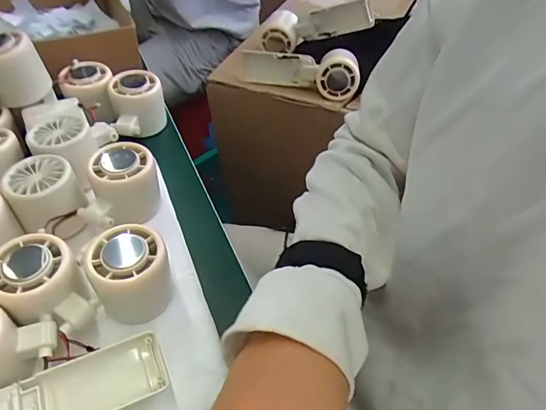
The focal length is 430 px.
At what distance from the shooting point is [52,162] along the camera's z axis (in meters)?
0.360

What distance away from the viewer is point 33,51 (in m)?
0.412

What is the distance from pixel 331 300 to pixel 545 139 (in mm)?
138

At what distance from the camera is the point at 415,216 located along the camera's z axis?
11.45 inches

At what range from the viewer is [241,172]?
59.8 cm

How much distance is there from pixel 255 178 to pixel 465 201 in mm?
382

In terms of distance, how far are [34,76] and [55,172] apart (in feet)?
0.441

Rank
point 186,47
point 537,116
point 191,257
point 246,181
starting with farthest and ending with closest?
point 186,47
point 246,181
point 191,257
point 537,116

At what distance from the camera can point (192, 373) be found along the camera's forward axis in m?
0.306

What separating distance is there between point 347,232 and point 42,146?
0.270 meters

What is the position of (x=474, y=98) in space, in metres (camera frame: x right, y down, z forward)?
(0.110, -0.058, 0.236)

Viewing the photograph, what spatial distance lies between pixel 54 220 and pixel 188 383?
0.558ft

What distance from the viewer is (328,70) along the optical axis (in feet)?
1.836

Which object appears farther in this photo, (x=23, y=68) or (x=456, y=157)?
(x=23, y=68)

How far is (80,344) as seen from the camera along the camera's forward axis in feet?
1.016

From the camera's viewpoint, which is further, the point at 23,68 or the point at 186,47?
the point at 186,47

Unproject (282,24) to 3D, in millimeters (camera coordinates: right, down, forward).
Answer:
(14, -270, 646)

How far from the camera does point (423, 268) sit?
292mm

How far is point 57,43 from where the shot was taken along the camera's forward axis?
49.8cm

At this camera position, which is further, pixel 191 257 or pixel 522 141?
pixel 191 257

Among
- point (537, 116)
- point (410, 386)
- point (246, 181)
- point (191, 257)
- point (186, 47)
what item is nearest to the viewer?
point (537, 116)

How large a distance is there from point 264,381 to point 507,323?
0.423ft

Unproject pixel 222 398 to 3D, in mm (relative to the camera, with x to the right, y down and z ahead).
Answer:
(-27, 103, 230)
